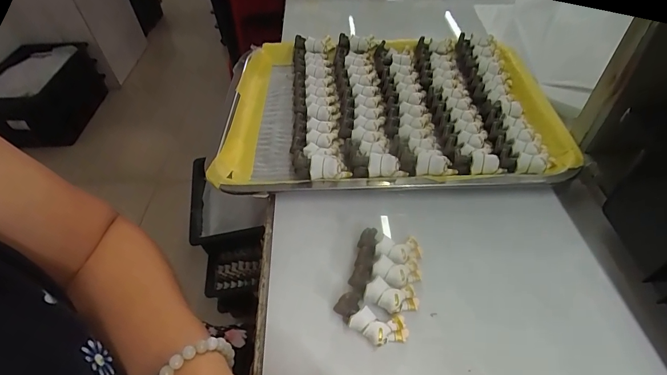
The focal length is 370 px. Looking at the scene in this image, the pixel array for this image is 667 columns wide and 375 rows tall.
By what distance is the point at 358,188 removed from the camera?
327 mm

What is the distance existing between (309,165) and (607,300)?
9.92 inches

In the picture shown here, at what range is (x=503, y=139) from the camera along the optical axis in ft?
1.174

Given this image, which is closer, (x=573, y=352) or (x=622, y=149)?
(x=573, y=352)

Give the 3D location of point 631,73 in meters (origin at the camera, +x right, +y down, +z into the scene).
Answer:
(0.236, -0.090, 0.294)

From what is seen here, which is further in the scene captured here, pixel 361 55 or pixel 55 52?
pixel 55 52

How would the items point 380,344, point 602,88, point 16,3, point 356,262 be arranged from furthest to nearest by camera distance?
point 16,3 > point 602,88 > point 356,262 > point 380,344

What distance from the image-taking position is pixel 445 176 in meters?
0.330

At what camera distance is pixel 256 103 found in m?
0.447

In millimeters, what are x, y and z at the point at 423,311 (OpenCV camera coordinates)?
(66, 91, 271)

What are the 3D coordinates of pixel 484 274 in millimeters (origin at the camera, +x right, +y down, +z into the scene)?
(116, 67, 286)

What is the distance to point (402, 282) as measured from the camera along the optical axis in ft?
0.881

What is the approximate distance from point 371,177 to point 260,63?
0.284 m

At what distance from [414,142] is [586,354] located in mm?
215

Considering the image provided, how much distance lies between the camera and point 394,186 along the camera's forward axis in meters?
0.331

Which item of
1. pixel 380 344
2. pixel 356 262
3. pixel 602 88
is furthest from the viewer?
pixel 602 88

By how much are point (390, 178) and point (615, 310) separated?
0.631ft

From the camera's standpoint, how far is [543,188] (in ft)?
1.072

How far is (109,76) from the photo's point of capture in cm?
198.5

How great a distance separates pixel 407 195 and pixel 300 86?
19.3 cm

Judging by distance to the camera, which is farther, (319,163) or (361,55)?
(361,55)

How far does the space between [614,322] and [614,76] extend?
192mm

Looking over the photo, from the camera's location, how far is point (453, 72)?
0.445m
